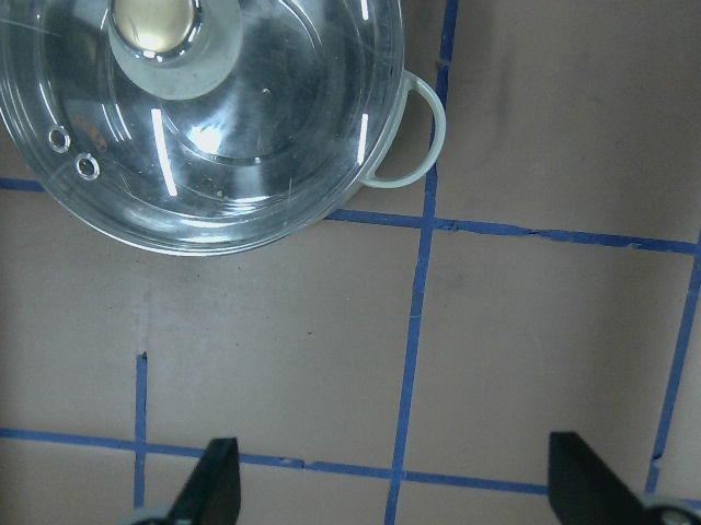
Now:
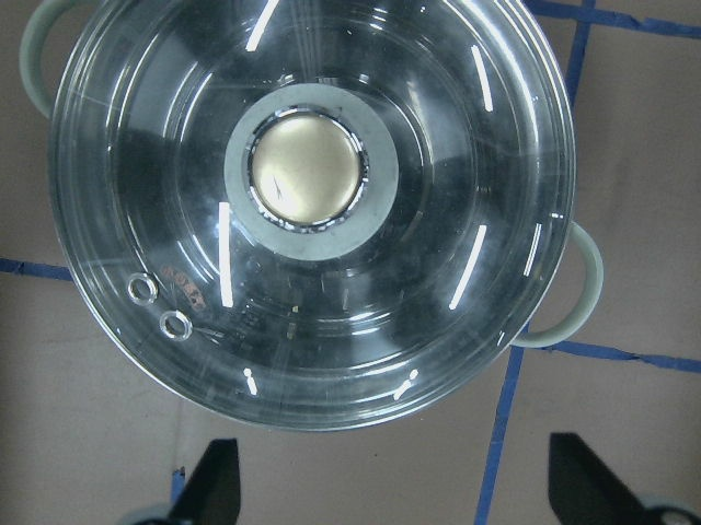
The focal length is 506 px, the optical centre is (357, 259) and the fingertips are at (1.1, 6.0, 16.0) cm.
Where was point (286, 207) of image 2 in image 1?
[141, 39]
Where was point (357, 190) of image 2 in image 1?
[195, 23]
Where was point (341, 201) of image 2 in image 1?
[183, 33]
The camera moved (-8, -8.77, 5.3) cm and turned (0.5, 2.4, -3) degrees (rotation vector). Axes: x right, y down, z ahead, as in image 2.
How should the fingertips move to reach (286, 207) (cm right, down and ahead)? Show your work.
Same point in image 1: (141, 39)
Lens distortion: small
Corrected for the turn = (141, 39) rotated by (-0.5, -2.4, 3) degrees = (128, 29)
Parallax in y = 29 - 207 = -178 px
Pixels from centre = 29 - 259 = -230 px
Depth = (focal length * move down - pixels from centre * move ahead) / parallax = (506 * (-8.77) - (-230) * 5.3) / (-178) = (-4437.62 - (-1219)) / (-178) = -3218.62 / (-178) = 18.1 cm
Right of the camera = (x - centre x) * depth / focal length = (286 - 357) * 18.1 / 506 = -2.5 cm
Down from the camera = (y - centre y) * depth / focal length = (207 - 259) * 18.1 / 506 = -1.9 cm
Offset = (right, down, depth) - fingertips = (-2.5, -1.9, 18.1) - (1.1, 6.0, 16.0) = (-3.6, -7.9, 2.1) cm
Is that point where the fingertips would close? no
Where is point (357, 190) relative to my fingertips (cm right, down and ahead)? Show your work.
Same point in image 1: (195, 23)
Lens distortion: small
Corrected for the turn = (195, 23) rotated by (-0.5, -2.4, 3) degrees = (185, 16)
Parallax in y = 16 - 190 = -174 px
Pixels from centre = 16 - 259 = -243 px
Depth = (focal length * move down - pixels from centre * move ahead) / parallax = (506 * (-8.77) - (-243) * 5.3) / (-174) = (-4437.62 - (-1287.9)) / (-174) = -3149.72 / (-174) = 18.1 cm
Right of the camera = (x - centre x) * depth / focal length = (357 - 357) * 18.1 / 506 = 0.0 cm
Down from the camera = (y - centre y) * depth / focal length = (190 - 259) * 18.1 / 506 = -2.5 cm
Offset = (right, down, depth) - fingertips = (0.0, -2.5, 18.1) - (1.1, 6.0, 16.0) = (-1.1, -8.5, 2.1) cm
Is that point where the fingertips would close? no
